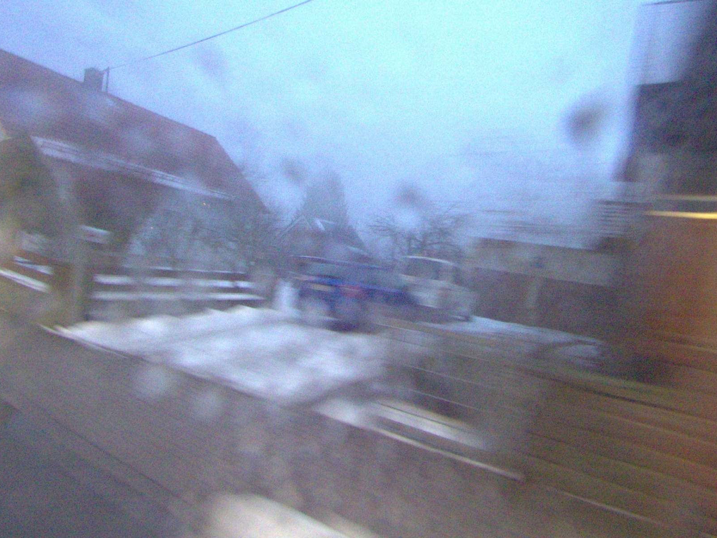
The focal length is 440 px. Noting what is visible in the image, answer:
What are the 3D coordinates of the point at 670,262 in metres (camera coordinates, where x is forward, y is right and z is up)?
(3.16, 2.25, 0.04)

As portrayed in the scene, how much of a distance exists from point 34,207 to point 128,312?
13.6 feet

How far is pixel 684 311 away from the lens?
119 inches

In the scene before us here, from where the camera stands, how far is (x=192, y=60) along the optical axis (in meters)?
1.03

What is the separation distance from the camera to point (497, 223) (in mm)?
4413

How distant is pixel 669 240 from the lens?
333 centimetres

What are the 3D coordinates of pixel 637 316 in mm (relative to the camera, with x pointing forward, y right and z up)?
(3689, 2350, -390)

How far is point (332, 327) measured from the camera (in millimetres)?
9253

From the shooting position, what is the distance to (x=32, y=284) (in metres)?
7.19

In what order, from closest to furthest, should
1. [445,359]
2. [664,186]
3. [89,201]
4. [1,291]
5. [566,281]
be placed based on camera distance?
[664,186] → [566,281] → [445,359] → [1,291] → [89,201]

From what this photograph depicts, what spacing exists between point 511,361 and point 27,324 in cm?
705

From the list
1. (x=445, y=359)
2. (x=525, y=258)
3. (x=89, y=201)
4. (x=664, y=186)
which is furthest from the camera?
(x=89, y=201)

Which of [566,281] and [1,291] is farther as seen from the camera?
[1,291]

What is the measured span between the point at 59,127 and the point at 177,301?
1582cm

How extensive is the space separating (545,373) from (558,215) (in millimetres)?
1293

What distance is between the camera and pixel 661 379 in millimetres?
6968

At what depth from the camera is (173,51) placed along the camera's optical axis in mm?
1062

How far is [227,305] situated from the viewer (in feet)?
29.9

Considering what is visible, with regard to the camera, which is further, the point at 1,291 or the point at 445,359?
the point at 1,291

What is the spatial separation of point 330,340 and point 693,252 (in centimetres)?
594

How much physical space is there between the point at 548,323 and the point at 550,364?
0.32 metres

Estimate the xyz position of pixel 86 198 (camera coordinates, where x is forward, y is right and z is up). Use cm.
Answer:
(1213, -738, 182)
